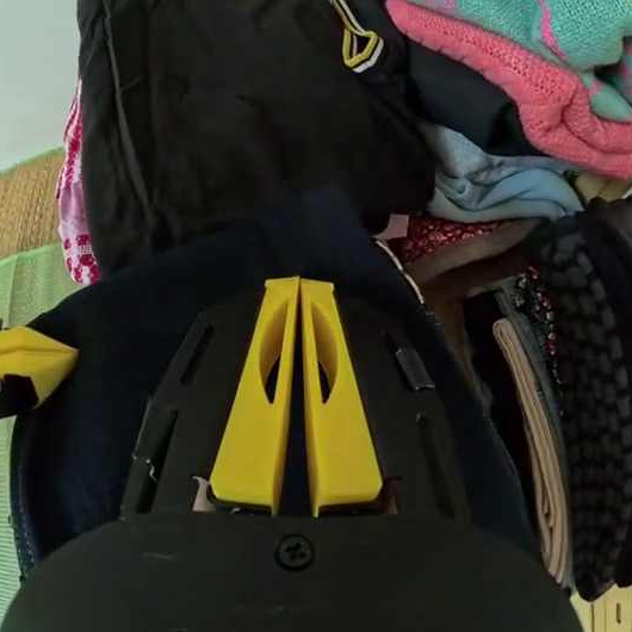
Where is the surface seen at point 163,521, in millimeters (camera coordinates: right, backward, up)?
(-25, -48, -35)

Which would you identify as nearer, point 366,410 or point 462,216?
point 366,410

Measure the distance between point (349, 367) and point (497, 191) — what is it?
0.936ft

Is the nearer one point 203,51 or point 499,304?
point 203,51

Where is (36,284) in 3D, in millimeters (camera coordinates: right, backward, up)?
(-507, -482, 50)

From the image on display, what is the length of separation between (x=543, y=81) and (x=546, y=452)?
0.269 m

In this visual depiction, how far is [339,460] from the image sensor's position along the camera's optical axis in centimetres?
6.8

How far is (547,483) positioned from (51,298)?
0.712m

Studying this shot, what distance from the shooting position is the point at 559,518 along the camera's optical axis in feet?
0.676

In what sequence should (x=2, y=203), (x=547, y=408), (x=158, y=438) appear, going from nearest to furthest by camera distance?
(x=158, y=438) < (x=547, y=408) < (x=2, y=203)

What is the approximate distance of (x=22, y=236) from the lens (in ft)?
1.692

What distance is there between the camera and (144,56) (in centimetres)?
18.6

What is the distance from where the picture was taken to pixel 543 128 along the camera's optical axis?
175mm

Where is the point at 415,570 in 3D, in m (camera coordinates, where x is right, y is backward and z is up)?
(0.016, -0.045, -0.041)

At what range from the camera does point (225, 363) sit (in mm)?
85

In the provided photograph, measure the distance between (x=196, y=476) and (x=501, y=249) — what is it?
1.071 feet

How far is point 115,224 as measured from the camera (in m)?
0.176

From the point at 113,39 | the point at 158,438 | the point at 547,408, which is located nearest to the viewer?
the point at 158,438

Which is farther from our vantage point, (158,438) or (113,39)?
(113,39)

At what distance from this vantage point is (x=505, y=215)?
0.293m

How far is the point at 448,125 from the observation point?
232mm

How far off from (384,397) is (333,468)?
2.2 cm

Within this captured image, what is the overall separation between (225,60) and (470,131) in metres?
0.194
